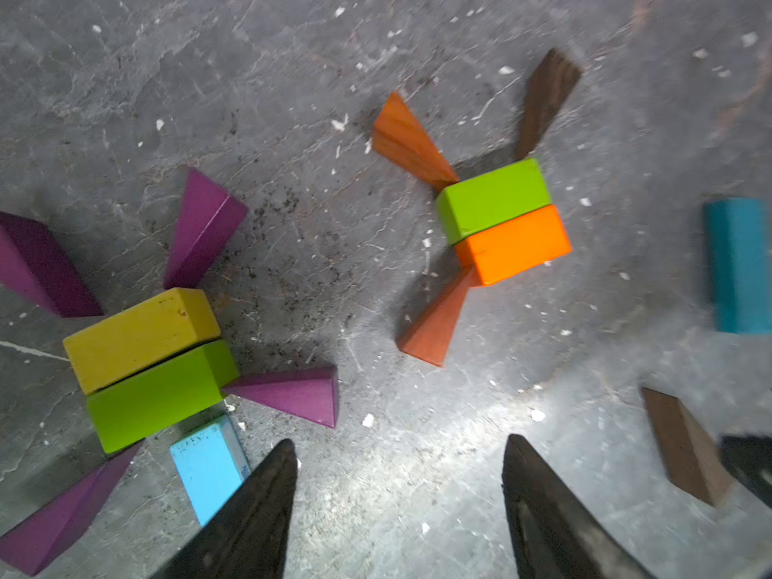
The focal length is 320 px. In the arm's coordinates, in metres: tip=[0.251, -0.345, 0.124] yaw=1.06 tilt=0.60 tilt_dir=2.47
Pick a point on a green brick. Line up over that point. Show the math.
Green brick: pixel (494, 197)
Going straight down, the gripper lands at: (379, 384)
Offset right in the picture ≈ 0.065 m
Offset up in the picture ≈ 0.105 m
Picture right, in the arm's axes = (cos(yaw), sin(yaw)) = (cos(1.06), sin(1.06)) = (0.489, 0.872)
Picture up, in the arm's axes = (-sin(yaw), cos(yaw)) = (-0.872, 0.489)
Move = offset right · picture right + offset up · picture up = 0.065 · (0.489, 0.872) + 0.105 · (-0.872, 0.489) = (-0.060, 0.108) m
Goal = tip + move = (0.251, -0.345) + (-0.060, 0.108) = (0.191, -0.237) m
Distance to move = √((-0.060)² + 0.108²) = 0.124 m
Lined up before the move (within 0.02 m)? 0.124 ≥ 0.02, so no
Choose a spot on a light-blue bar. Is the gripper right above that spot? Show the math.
Light-blue bar: pixel (209, 466)
Going straight down, the gripper lands at: (379, 384)
Offset right in the picture ≈ -0.094 m
Offset up in the picture ≈ -0.037 m
Picture right, in the arm's axes = (cos(yaw), sin(yaw)) = (cos(1.06), sin(1.06)) = (0.489, 0.872)
Picture up, in the arm's axes = (-sin(yaw), cos(yaw)) = (-0.872, 0.489)
Move = offset right · picture right + offset up · picture up = -0.094 · (0.489, 0.872) + (-0.037) · (-0.872, 0.489) = (-0.014, -0.100) m
Goal = tip + move = (0.251, -0.345) + (-0.014, -0.100) = (0.237, -0.445) m
Distance to move = √((-0.014)² + (-0.100)²) = 0.101 m
Lined up (within 0.02 m)? 0.101 ≥ 0.02, so no
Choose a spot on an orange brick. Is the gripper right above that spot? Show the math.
Orange brick: pixel (515, 242)
Going straight down, the gripper lands at: (379, 384)
Offset right in the picture ≈ 0.078 m
Offset up in the picture ≈ 0.080 m
Picture right, in the arm's axes = (cos(yaw), sin(yaw)) = (cos(1.06), sin(1.06)) = (0.489, 0.872)
Picture up, in the arm's axes = (-sin(yaw), cos(yaw)) = (-0.872, 0.489)
Move = offset right · picture right + offset up · picture up = 0.078 · (0.489, 0.872) + 0.080 · (-0.872, 0.489) = (-0.032, 0.107) m
Goal = tip + move = (0.251, -0.345) + (-0.032, 0.107) = (0.219, -0.238) m
Distance to move = √((-0.032)² + 0.107²) = 0.112 m
Lined up (within 0.02 m)? 0.112 ≥ 0.02, so no
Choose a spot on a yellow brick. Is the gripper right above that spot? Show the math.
Yellow brick: pixel (141, 337)
Going straight down, the gripper lands at: (379, 384)
Offset right in the picture ≈ -0.125 m
Offset up in the picture ≈ 0.030 m
Picture right, in the arm's axes = (cos(yaw), sin(yaw)) = (cos(1.06), sin(1.06)) = (0.489, 0.872)
Picture up, in the arm's axes = (-sin(yaw), cos(yaw)) = (-0.872, 0.489)
Move = offset right · picture right + offset up · picture up = -0.125 · (0.489, 0.872) + 0.030 · (-0.872, 0.489) = (-0.087, -0.094) m
Goal = tip + move = (0.251, -0.345) + (-0.087, -0.094) = (0.164, -0.439) m
Distance to move = √((-0.087)² + (-0.094)²) = 0.128 m
Lined up (within 0.02 m)? 0.128 ≥ 0.02, so no
